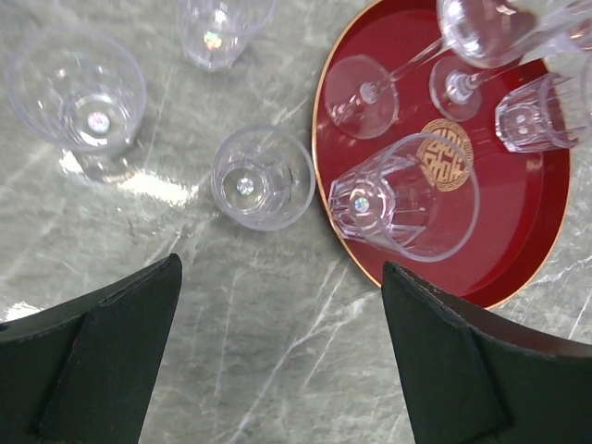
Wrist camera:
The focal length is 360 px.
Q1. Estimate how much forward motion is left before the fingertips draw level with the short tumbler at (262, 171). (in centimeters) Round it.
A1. roughly 13 cm

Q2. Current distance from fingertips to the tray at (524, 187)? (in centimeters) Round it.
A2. roughly 36 cm

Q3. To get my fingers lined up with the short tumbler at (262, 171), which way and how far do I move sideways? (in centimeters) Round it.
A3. 2 cm to the left

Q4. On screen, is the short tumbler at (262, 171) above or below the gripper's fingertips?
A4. above

